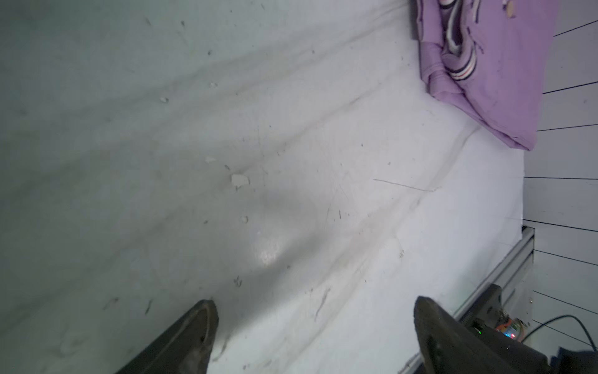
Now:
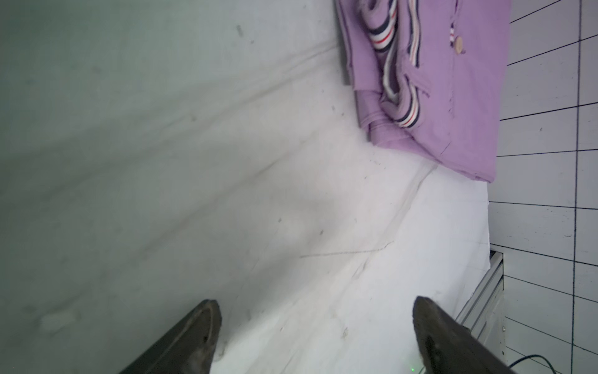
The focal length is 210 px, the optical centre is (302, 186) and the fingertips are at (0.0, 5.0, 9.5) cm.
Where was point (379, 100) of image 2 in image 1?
[441, 53]
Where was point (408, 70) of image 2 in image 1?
[470, 24]
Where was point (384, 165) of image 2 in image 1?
[437, 117]
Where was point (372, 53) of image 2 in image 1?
[437, 9]
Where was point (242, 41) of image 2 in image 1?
out of view
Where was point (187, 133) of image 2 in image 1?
[309, 62]
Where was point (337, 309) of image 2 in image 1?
[397, 232]
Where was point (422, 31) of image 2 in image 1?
out of view
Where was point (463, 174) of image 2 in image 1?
[503, 139]
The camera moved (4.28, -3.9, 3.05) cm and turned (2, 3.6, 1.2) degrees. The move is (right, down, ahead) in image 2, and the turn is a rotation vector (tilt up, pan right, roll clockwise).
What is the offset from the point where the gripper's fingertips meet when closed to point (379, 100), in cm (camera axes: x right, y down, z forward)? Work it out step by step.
Match in image 1: (441, 53)
Lens distortion: small
Corrected for the turn = (441, 53) rotated by (-2, -3.6, -1.2) degrees = (418, 65)
Shift in x = 418 - 379 = 39 px
Pixels from centre = 418 - 302 = 116 px
Depth = (focal length · move right - pixels from centre · move ahead) / shift = (210 · 4.28 - 116 · 3.05) / 39 = (898.8 - 353.8) / 39 = 545 / 39 = 14.0 cm
Right of the camera ≈ 5.2 cm
Down from the camera ≈ -5.3 cm
From the fingertips = (right, down, depth) - fingertips = (5.2, -5.3, 14.0) - (0.0, 5.0, 9.5) = (5.2, -10.3, 4.5) cm
Between the fingers? no
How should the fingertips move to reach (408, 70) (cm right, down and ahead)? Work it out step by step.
Match in image 1: (470, 24)
Lens distortion: small
Corrected for the turn = (470, 24) rotated by (-2, -3.6, -1.2) degrees = (443, 39)
Shift in x = 443 - 408 = 35 px
Pixels from centre = 443 - 302 = 141 px
Depth = (focal length · move right - pixels from centre · move ahead) / shift = (210 · 4.28 - 141 · 3.05) / 35 = (898.8 - 430.05) / 35 = 468.75 / 35 = 13.4 cm
Right of the camera ≈ 6.8 cm
Down from the camera ≈ -6.9 cm
From the fingertips = (right, down, depth) - fingertips = (6.8, -6.9, 13.4) - (0.0, 5.0, 9.5) = (6.8, -11.9, 3.9) cm
Between the fingers? no
